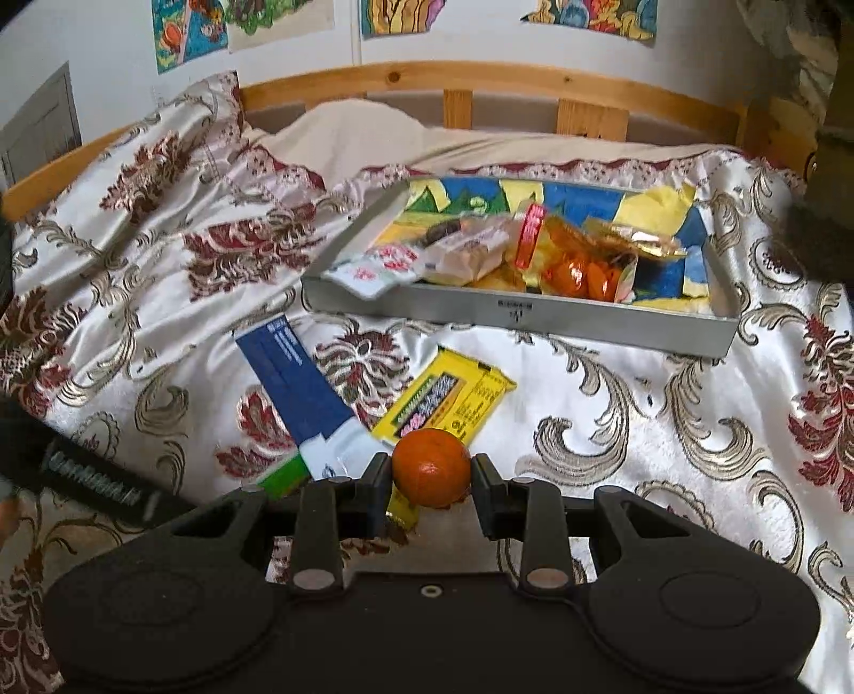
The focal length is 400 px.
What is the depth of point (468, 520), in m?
0.195
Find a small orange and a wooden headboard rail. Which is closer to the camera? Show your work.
Small orange: at (431, 466), depth ≈ 13.0 cm
Wooden headboard rail: at (594, 104), depth ≈ 48.7 cm
Depths: 13.0 < 48.7
Closer to the camera: small orange
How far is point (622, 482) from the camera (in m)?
0.192
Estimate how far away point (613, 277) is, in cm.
27.1
